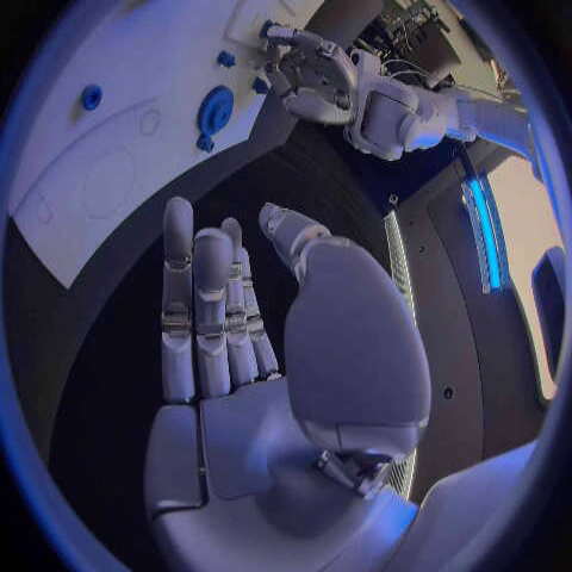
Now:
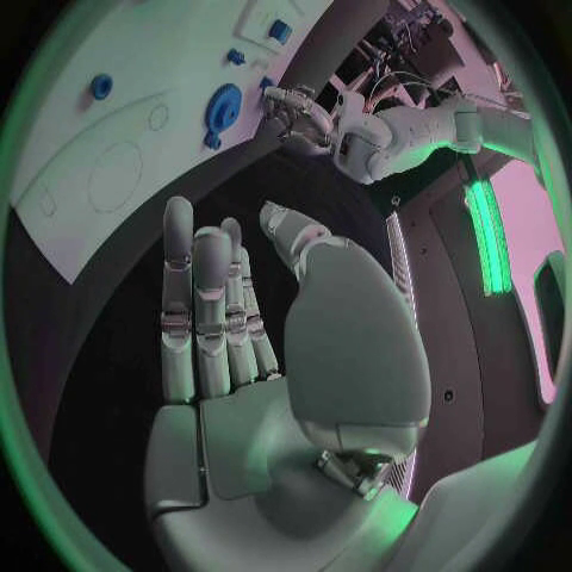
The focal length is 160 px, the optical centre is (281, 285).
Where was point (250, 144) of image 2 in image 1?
[245, 145]
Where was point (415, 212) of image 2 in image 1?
[413, 211]
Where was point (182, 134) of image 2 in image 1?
[175, 137]
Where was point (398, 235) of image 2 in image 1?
[396, 234]
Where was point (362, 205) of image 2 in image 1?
[361, 205]
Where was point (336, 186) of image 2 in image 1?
[334, 186]
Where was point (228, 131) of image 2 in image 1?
[221, 133]
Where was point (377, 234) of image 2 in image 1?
[375, 233]
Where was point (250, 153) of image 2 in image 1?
[246, 154]
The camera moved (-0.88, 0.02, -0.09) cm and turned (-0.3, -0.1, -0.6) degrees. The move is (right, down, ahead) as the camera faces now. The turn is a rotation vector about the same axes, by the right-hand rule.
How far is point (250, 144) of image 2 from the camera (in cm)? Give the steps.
Match in image 1: (245, 145)
Lens distortion: too large to triangulate
Estimated depth ≈ 33.5 cm
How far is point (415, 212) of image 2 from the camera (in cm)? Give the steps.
Match in image 1: (413, 211)
Lens distortion: too large to triangulate
Estimated depth ≈ 147.5 cm
